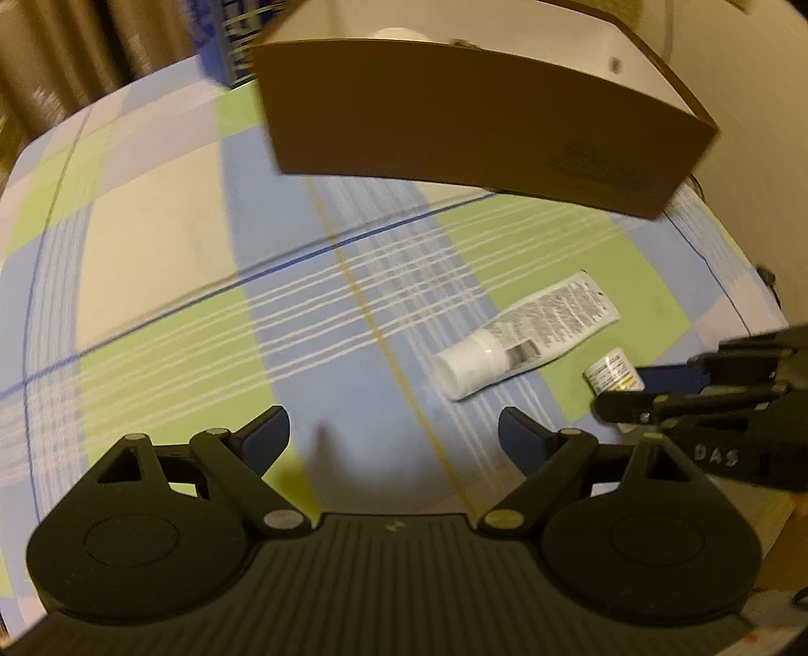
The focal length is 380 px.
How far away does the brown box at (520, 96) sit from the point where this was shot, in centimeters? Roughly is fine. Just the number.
20

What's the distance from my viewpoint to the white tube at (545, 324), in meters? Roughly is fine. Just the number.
0.21

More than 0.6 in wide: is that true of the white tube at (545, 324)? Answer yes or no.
yes

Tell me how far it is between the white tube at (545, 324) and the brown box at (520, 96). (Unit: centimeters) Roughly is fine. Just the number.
15

